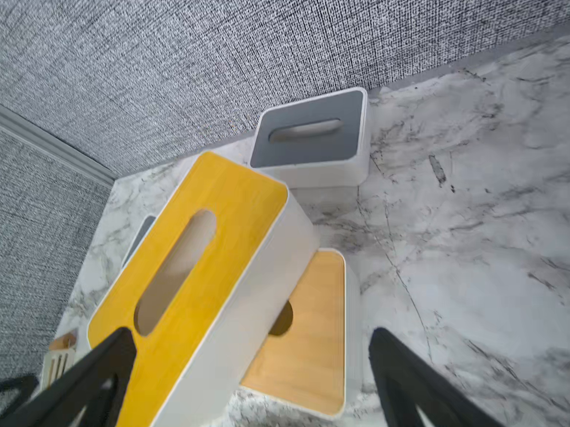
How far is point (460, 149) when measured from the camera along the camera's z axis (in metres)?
0.346

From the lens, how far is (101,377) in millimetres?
71

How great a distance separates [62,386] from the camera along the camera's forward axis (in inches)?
2.35

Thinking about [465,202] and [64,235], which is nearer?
[465,202]

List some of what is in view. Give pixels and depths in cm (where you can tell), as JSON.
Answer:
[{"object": "yellow-lidded tissue box", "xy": [199, 258]}, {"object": "bamboo-lidded box", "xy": [309, 334], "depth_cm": 23.2}]

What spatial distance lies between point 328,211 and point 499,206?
0.187 m

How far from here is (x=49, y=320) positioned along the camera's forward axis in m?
0.590

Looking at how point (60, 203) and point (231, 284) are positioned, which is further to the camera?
point (60, 203)

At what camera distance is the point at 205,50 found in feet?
1.331

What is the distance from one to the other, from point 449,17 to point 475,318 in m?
0.362

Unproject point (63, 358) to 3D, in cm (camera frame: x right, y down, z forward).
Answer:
(-47.4, 29.1, 47.7)

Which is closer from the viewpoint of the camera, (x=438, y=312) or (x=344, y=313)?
(x=344, y=313)

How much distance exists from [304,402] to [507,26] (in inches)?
19.83

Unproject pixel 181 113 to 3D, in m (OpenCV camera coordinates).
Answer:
(-0.234, -0.212, 0.523)

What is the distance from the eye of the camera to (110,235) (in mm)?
610

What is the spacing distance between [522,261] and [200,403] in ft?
1.081

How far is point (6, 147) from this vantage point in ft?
1.758

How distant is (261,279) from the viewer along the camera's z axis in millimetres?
197
